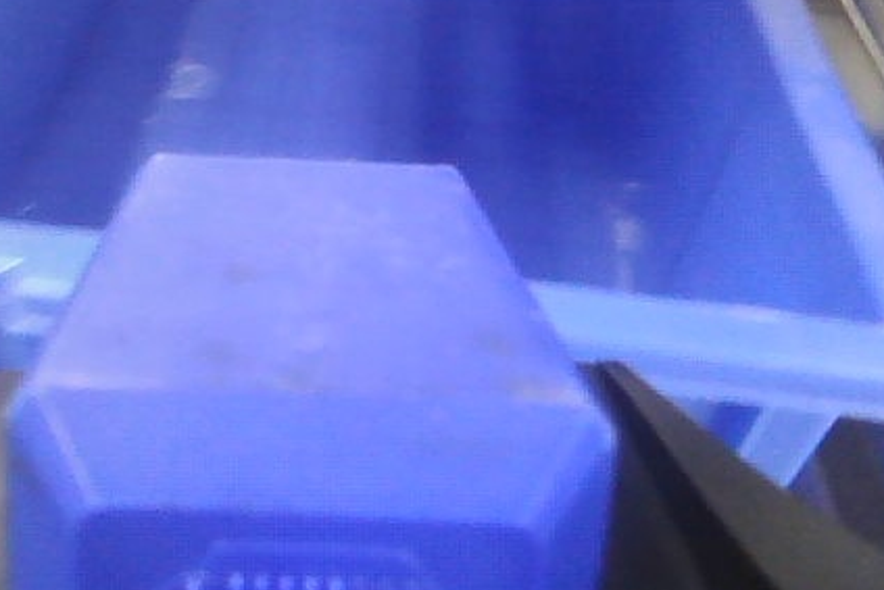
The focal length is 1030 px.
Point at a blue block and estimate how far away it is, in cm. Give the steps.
Pixel: (315, 445)
Opposite edges: (13, 423), (607, 423)
Size in the image = 607 - 13 = 594 px
Actual size ≈ 4.0 cm
Distance = focal length * actual size / size in the image = 1030 * 4.0 / 594 = 6.9 cm
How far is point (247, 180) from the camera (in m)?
0.110
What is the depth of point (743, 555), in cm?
7.5
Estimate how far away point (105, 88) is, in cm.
60.1
